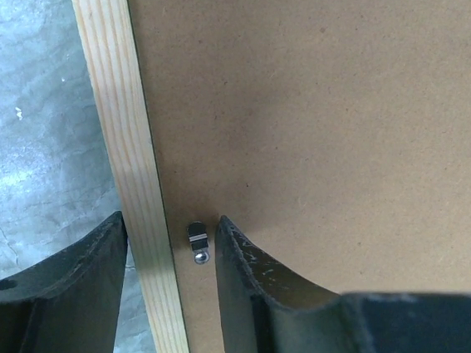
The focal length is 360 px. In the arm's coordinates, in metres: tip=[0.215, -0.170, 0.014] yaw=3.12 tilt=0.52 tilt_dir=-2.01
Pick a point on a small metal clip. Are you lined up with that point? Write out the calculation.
Small metal clip: at (198, 247)
Where the gripper would land: (171, 219)
Gap right in the image ≈ 0.000 m
Gap up in the image ≈ 0.016 m (measured parallel to the ground, though from here the point appears below the landing spot)
Image right, in the arm's axes = (cos(yaw), sin(yaw)) = (cos(3.12), sin(3.12)) = (-1.000, 0.022)
Image up, in the arm's axes = (-sin(yaw), cos(yaw)) = (-0.022, -1.000)
Move = gap right × image right + gap up × image up = 0.000 × (-1.000, 0.022) + 0.016 × (-0.022, -1.000) = (0.000, -0.016) m
Target = tip + move = (0.215, -0.170) + (0.000, -0.016) = (0.215, -0.186) m
Length of the move = √(0.000² + (-0.016)²) = 0.016 m
Lined up (within 0.02 m)? 0.016 < 0.02, so yes
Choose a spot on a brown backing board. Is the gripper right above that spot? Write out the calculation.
Brown backing board: at (342, 90)
Where the gripper would land: (171, 219)
Gap right in the image ≈ 0.067 m
Gap up in the image ≈ 0.052 m
Image right, in the arm's axes = (cos(yaw), sin(yaw)) = (cos(3.12), sin(3.12)) = (-1.000, 0.022)
Image up, in the arm's axes = (-sin(yaw), cos(yaw)) = (-0.022, -1.000)
Move = gap right × image right + gap up × image up = 0.067 × (-1.000, 0.022) + 0.052 × (-0.022, -1.000) = (-0.068, -0.051) m
Target = tip + move = (0.215, -0.170) + (-0.068, -0.051) = (0.147, -0.221) m
Length of the move = √((-0.068)² + (-0.051)²) = 0.085 m
Lined up (within 0.02 m)? 0.085 ≥ 0.02, so no
